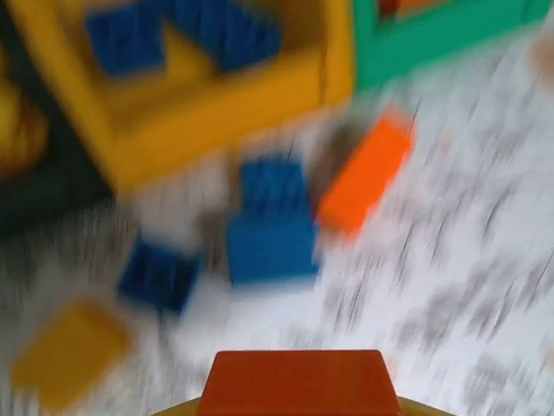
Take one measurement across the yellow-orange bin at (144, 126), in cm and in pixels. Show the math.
Real size ≈ 12.8 cm
Opposite edges: (51, 90), (352, 90)
Apparent size = 352 − 51 = 301 px
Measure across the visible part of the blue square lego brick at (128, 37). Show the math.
Real size ≈ 3.3 cm
Opposite edges: (92, 47), (161, 30)
Apparent size = √((161 − 92)² + (47 − 30)²) = 71 px
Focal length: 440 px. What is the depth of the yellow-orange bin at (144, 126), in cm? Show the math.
Distance = focal length × real size ÷ apparent size = 440 × 12.8 ÷ 301 = 18.7 cm
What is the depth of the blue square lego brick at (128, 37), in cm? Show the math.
Distance = focal length × real size ÷ apparent size = 440 × 3.3 ÷ 71 = 20.5 cm
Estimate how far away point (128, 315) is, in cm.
21.7
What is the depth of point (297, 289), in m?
0.230
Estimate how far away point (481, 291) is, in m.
0.243
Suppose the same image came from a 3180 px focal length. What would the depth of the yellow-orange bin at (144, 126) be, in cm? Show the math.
Distance = focal length × real size ÷ apparent size = 3180 × 12.8 ÷ 301 = 135.2 cm
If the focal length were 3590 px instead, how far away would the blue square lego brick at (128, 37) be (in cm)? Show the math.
Distance = focal length × real size ÷ apparent size = 3590 × 3.3 ÷ 71 = 166.9 cm
